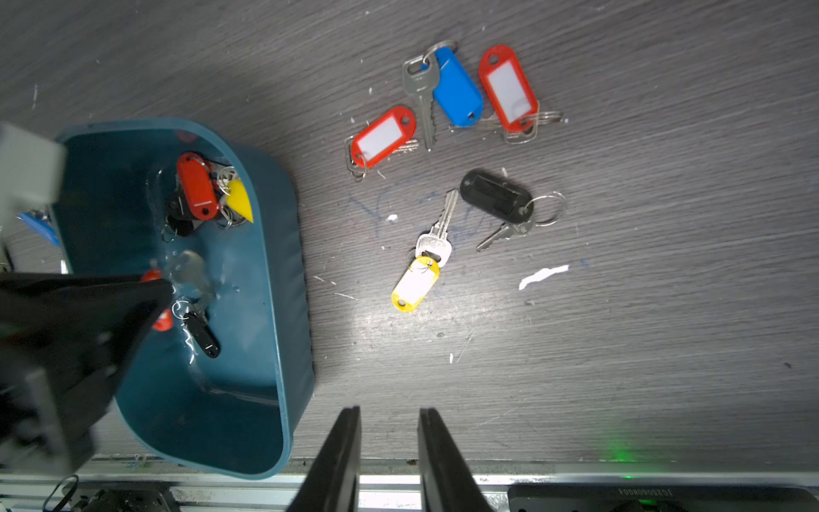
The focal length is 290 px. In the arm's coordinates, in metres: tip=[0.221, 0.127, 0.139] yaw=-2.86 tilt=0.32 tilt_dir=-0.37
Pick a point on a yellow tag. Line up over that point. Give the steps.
Yellow tag: pixel (422, 274)
Spot straight below the gripper: (443, 281)
Gap right in the image ≈ -0.015 m
Gap up in the image ≈ 0.005 m
Image right, in the arm's axes = (cos(yaw), sin(yaw)) = (cos(-2.86), sin(-2.86)) = (-0.961, -0.278)
Image up, in the arm's axes = (-sin(yaw), cos(yaw)) = (0.278, -0.961)
Move = gap right × image right + gap up × image up = -0.015 × (-0.961, -0.278) + 0.005 × (0.278, -0.961) = (0.016, -0.001) m
Goal = tip + move = (0.221, 0.127) + (0.016, -0.001) = (0.237, 0.126) m
Length of the move = √(0.016² + (-0.001)²) = 0.016 m
Lined up to begin with (within 0.02 m)? 0.016 < 0.02, so yes
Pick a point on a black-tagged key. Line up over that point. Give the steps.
Black-tagged key: pixel (487, 190)
Spot straight below the gripper: (443, 281)
Gap right in the image ≈ 0.027 m
Gap up in the image ≈ 0.063 m
Image right, in the arm's axes = (cos(yaw), sin(yaw)) = (cos(-2.86), sin(-2.86)) = (-0.961, -0.278)
Image up, in the arm's axes = (-sin(yaw), cos(yaw)) = (0.278, -0.961)
Move = gap right × image right + gap up × image up = 0.027 × (-0.961, -0.278) + 0.063 × (0.278, -0.961) = (-0.008, -0.068) m
Goal = tip + move = (0.221, 0.127) + (-0.008, -0.068) = (0.213, 0.059) m
Length of the move = √((-0.008)² + (-0.068)²) = 0.068 m
Lined up to begin with (within 0.02 m)? 0.068 ≥ 0.02, so no
